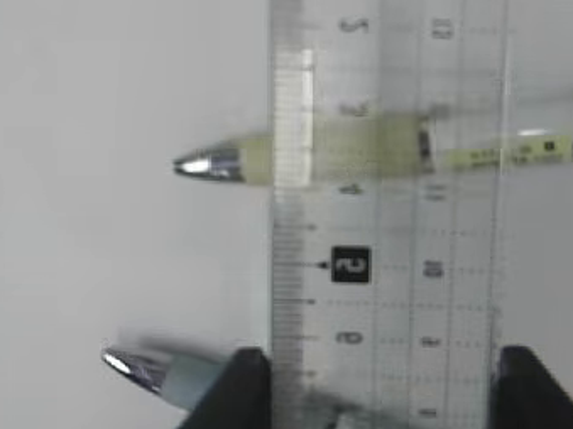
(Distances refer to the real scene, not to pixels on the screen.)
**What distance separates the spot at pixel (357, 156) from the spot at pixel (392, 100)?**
0.8 centimeters

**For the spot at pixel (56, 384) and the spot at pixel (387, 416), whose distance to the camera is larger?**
the spot at pixel (56, 384)

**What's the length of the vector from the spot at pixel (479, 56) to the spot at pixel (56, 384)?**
15.2 centimeters

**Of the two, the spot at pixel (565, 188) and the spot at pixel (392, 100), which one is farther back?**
the spot at pixel (565, 188)

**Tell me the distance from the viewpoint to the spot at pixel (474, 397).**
11.2 centimeters

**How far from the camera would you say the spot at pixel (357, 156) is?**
10.4 centimeters

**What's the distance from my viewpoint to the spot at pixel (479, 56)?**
10.1 centimeters

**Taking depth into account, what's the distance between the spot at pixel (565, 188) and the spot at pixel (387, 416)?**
7.7 centimeters

